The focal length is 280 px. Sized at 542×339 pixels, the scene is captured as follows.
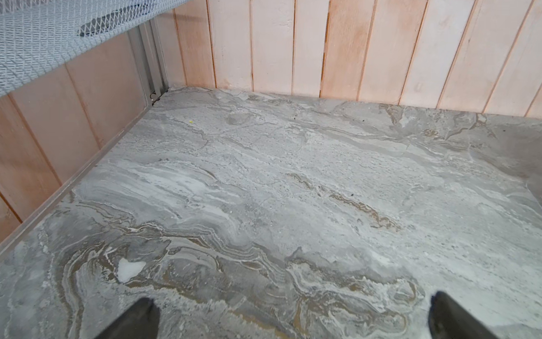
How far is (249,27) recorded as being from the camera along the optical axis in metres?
0.431

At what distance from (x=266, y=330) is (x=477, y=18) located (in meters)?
0.467

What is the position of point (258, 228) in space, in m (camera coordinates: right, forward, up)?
(-0.010, 0.256, -0.049)

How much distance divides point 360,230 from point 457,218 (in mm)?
100

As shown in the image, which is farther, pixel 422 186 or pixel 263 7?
pixel 263 7

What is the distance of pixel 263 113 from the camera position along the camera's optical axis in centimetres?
40.1

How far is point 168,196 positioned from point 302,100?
0.242m

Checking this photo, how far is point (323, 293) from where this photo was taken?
0.212 meters

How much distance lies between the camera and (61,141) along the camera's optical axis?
1.158 feet

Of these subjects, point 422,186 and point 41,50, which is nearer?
point 41,50

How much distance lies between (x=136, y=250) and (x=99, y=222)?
5.2 cm

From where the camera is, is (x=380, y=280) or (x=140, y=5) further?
(x=140, y=5)

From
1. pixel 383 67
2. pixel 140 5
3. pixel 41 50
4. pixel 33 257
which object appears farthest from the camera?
pixel 383 67

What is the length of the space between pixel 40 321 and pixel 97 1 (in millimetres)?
233

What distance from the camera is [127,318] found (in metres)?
0.087

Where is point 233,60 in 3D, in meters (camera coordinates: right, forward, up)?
(-0.061, 0.465, 0.173)

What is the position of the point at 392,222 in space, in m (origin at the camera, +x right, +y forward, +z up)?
(0.116, 0.257, -0.047)

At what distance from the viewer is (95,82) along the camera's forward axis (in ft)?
1.264

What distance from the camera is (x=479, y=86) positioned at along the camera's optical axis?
0.422m

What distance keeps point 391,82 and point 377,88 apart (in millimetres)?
25

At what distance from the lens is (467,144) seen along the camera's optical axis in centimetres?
34.6

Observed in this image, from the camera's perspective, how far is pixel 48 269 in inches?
9.19

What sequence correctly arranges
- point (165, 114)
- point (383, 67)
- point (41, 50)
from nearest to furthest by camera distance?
point (41, 50), point (165, 114), point (383, 67)
